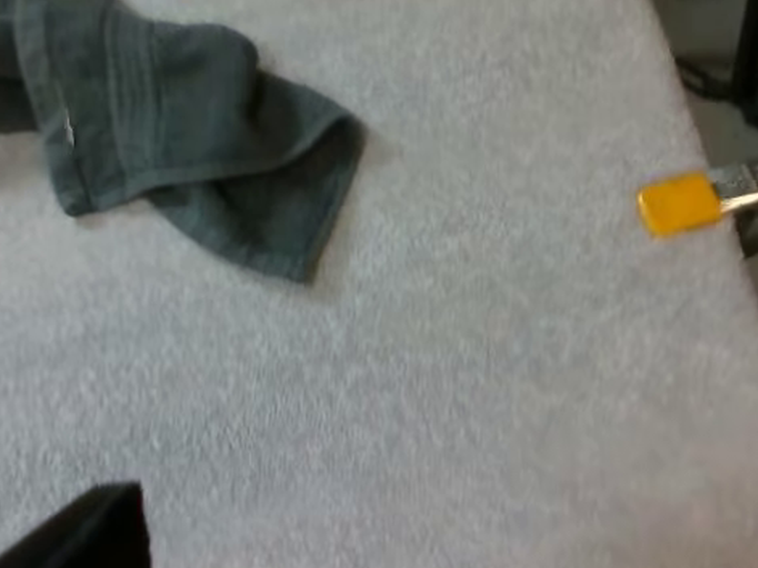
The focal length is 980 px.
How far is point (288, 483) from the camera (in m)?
0.42
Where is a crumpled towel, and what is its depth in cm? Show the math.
Location: (135, 107)
Endpoints: (75, 216), (160, 21)
Span in pixels = √((160 − 75)² + (216 − 21)²) = 213 px
True span ≈ 10.5 cm
Distance = focal length × true span ÷ span in pixels = 980 × 10.5 ÷ 213 = 48.3 cm
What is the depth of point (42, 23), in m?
0.48
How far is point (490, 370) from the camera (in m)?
0.43
